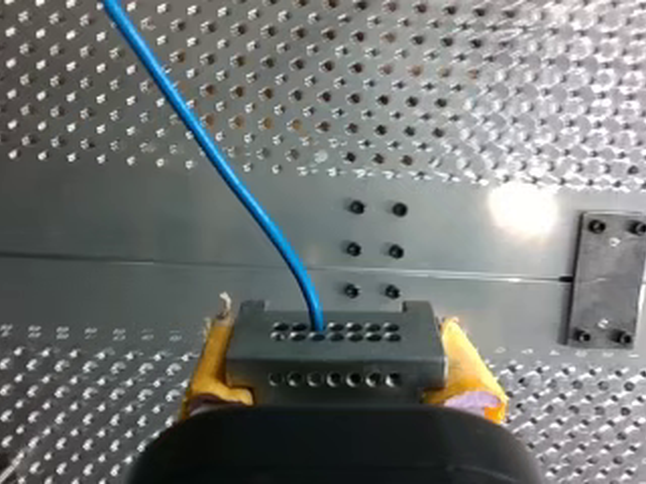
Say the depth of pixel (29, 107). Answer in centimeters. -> about 42.0 centimeters
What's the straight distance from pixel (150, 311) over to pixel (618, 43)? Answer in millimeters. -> about 376 millimeters
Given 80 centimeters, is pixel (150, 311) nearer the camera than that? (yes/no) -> yes
